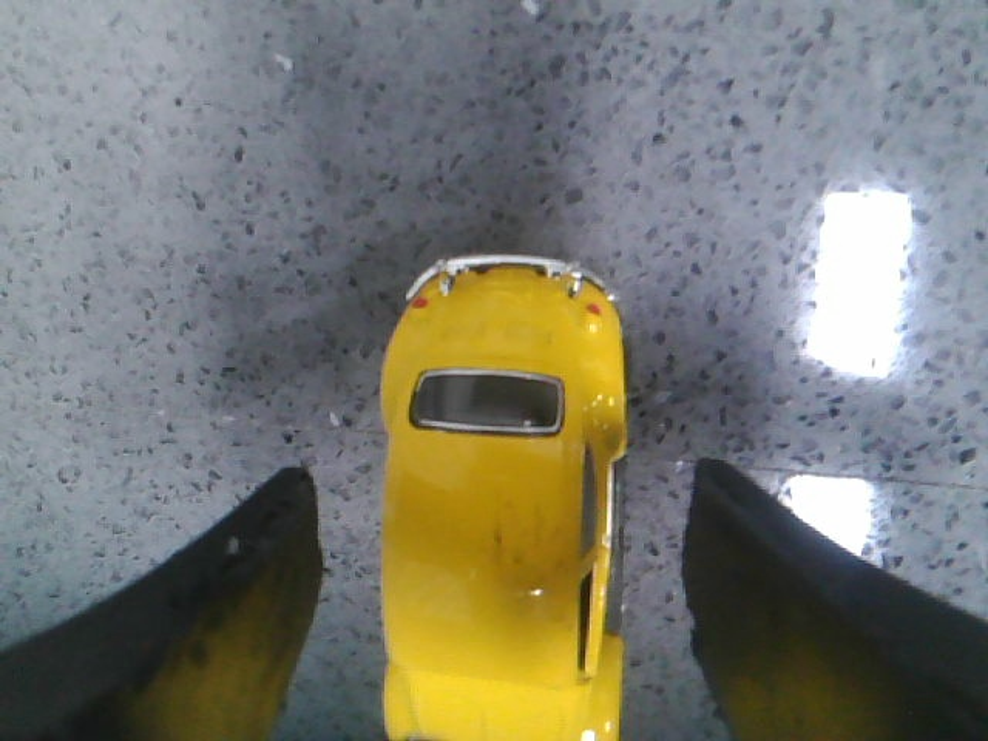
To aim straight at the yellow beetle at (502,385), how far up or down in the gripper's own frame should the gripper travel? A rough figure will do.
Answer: 2 cm up
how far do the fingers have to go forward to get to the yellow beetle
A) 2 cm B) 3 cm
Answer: A)
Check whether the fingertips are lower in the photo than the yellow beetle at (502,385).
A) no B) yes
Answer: B)
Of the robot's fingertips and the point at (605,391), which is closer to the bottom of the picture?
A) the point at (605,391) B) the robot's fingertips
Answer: B)
